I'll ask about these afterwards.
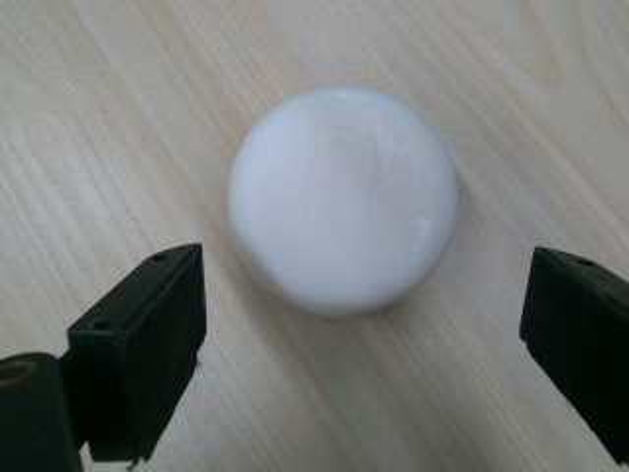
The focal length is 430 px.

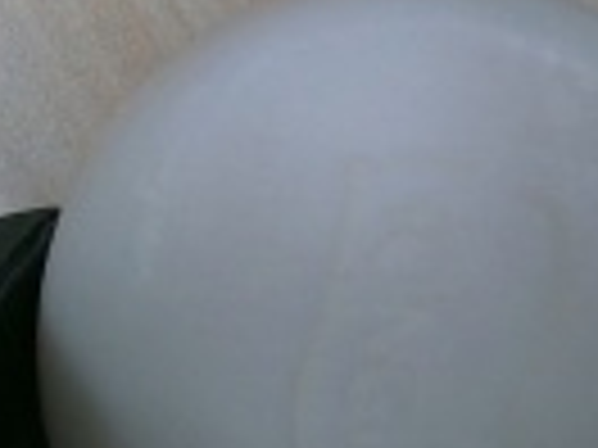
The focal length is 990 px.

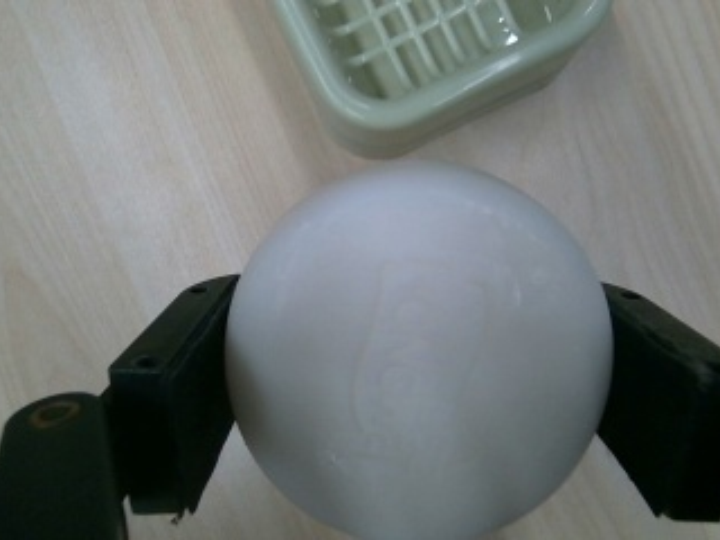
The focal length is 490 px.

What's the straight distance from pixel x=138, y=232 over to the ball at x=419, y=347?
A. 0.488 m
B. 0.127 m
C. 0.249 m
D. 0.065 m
B.
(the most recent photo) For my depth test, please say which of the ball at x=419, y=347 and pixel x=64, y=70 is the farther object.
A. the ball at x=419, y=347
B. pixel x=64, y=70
B.
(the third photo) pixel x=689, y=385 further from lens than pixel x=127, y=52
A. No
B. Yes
A.
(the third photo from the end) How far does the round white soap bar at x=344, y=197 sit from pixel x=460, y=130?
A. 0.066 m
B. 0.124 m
A.
